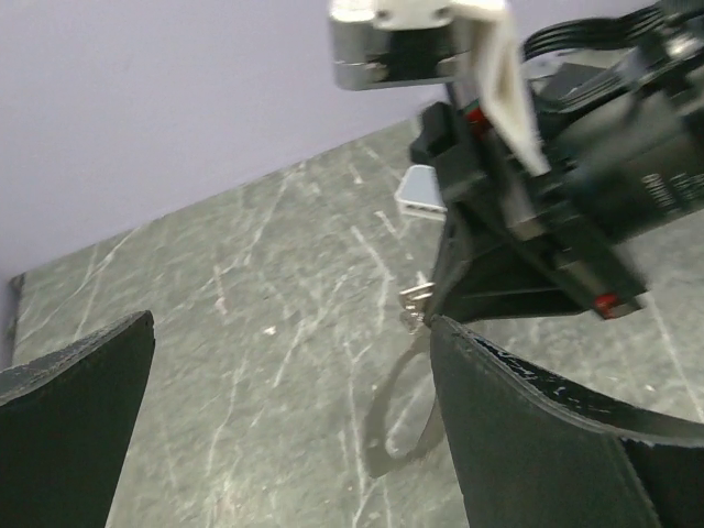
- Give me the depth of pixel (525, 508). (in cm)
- 8.7cm
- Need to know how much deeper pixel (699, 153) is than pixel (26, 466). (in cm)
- 6.7cm
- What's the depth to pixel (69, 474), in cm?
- 9.2cm
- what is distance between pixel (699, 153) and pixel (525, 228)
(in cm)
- 5.2cm
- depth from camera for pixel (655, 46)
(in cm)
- 14.7cm
